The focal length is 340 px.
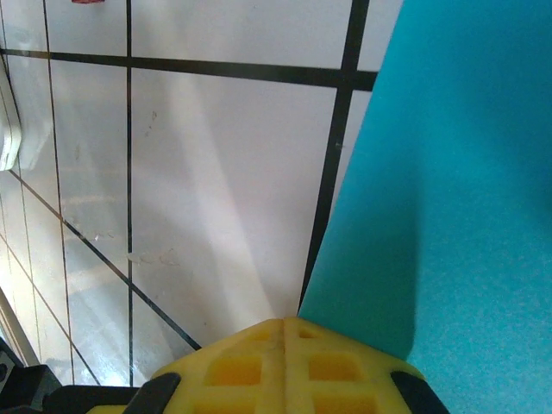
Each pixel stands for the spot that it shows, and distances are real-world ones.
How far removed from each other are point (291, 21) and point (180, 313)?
4.35 inches

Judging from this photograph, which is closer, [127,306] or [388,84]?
[388,84]

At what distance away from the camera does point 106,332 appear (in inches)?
7.88

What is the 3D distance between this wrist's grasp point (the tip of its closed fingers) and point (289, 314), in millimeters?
6

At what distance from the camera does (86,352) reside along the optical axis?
0.234 meters

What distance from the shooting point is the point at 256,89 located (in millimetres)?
90

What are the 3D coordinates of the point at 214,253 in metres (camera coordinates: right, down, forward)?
(-0.020, 0.014, 0.114)

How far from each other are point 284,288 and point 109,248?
0.122m

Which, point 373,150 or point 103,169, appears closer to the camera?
point 373,150

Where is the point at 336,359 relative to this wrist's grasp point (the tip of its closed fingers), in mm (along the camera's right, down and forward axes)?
(11, -4, -23)

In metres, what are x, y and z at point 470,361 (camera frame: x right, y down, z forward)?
(0.037, 0.029, 0.065)

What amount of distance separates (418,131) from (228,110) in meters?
0.055

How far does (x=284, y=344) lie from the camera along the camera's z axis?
74 mm

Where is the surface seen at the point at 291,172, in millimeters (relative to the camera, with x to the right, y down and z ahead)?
(4, -10, 86)

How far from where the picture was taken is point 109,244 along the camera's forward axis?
17.6 cm

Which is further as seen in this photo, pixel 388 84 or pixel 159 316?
pixel 159 316

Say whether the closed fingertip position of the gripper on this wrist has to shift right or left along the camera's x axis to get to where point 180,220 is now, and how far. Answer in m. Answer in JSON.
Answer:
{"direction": "left", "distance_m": 0.037}

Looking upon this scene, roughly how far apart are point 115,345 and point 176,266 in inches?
3.88

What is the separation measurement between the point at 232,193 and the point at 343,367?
0.057 m

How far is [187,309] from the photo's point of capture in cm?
13.2

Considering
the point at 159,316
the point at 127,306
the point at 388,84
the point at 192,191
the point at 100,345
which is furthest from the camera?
the point at 100,345

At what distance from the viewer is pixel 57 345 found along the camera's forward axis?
0.291m

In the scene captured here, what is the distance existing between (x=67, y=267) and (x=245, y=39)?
0.215 m

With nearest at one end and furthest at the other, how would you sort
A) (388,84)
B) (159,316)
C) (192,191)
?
(388,84) < (192,191) < (159,316)

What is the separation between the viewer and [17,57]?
9.34 inches

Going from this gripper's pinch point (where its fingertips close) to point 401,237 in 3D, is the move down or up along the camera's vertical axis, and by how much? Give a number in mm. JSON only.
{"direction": "up", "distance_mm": 29}

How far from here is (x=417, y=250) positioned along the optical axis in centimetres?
6.9
